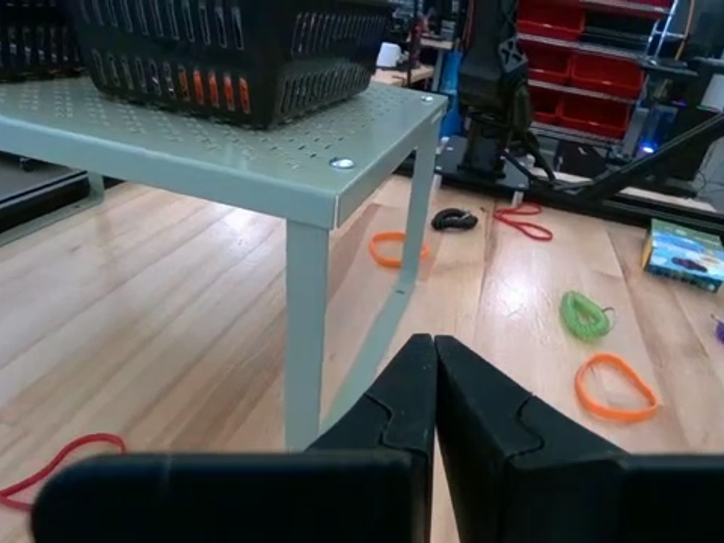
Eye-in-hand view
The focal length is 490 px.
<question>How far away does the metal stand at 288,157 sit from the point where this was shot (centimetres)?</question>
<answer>18.3 centimetres</answer>
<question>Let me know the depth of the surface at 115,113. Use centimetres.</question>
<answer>20.9 centimetres</answer>
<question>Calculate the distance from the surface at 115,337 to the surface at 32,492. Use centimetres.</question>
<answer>11.3 centimetres</answer>
